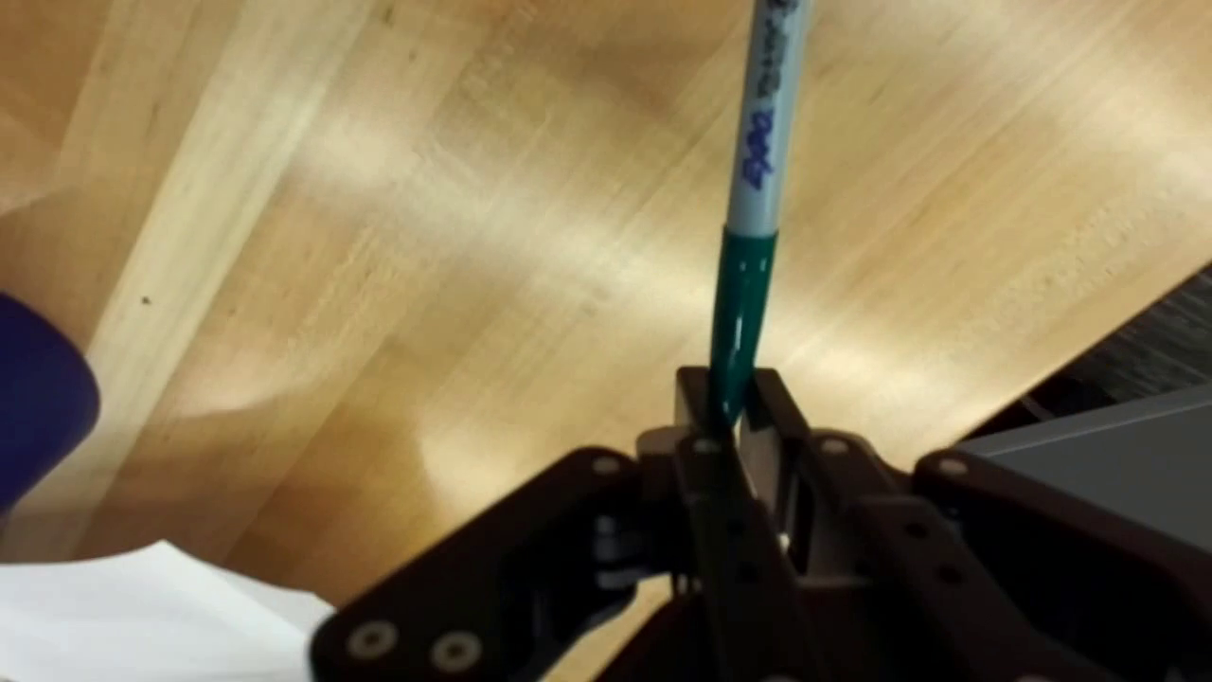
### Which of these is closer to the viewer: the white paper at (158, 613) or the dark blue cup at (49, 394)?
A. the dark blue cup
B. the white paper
A

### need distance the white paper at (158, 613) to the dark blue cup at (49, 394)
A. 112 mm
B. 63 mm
A

